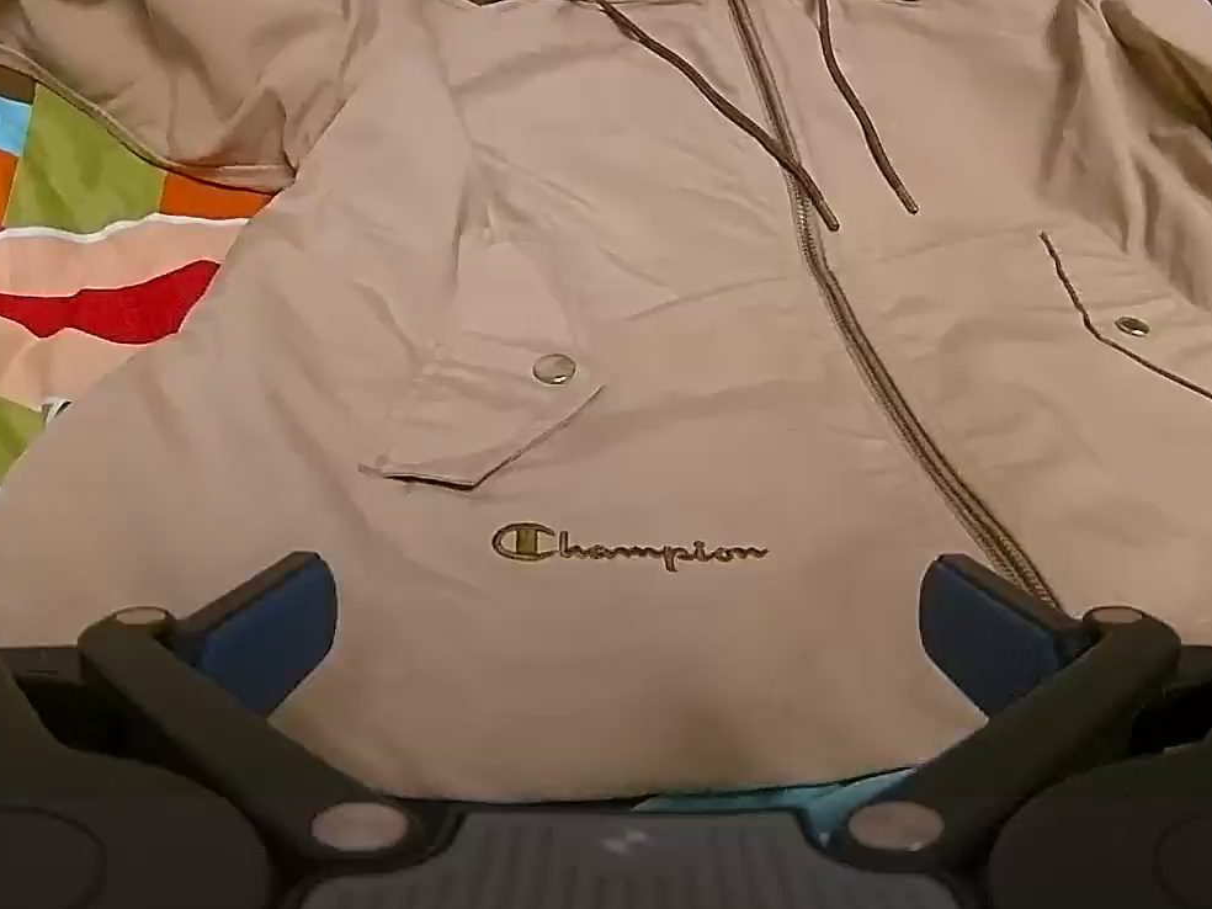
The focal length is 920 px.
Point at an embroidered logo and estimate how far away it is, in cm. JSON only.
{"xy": [520, 540], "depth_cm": 24.5}
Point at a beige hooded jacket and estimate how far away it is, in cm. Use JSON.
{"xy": [828, 228], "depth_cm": 40.7}
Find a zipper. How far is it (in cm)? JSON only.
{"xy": [965, 500], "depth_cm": 26.5}
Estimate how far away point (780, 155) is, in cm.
43.0
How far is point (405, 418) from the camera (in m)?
0.281
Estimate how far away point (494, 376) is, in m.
0.313
